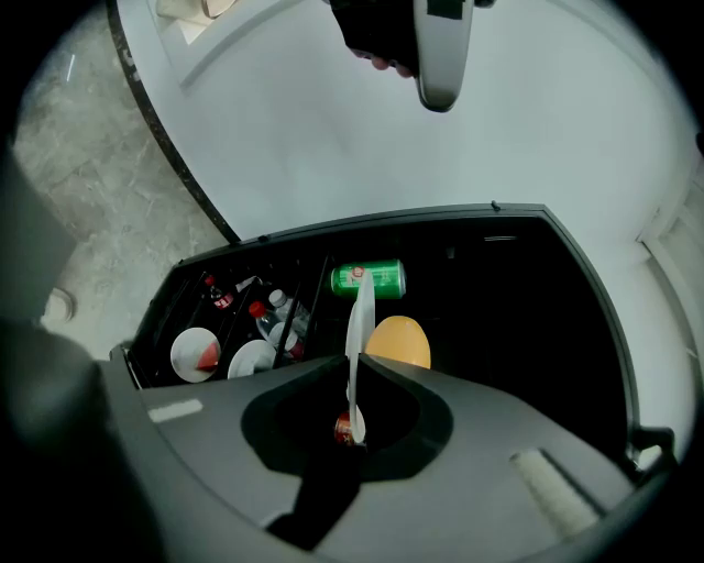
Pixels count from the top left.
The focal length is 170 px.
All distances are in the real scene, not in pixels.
[request] Measure the straight-line distance from the point at (454, 155) to the point at (497, 186). Answer in a sentence.
[reply] My estimate is 17.1 cm.
[request] The point at (312, 203) is it farther from camera than the point at (399, 293)?
[reply] yes
[request] What's the depth to the point at (497, 186)? Answer in a sentence.
[reply] It's 35.9 cm away.
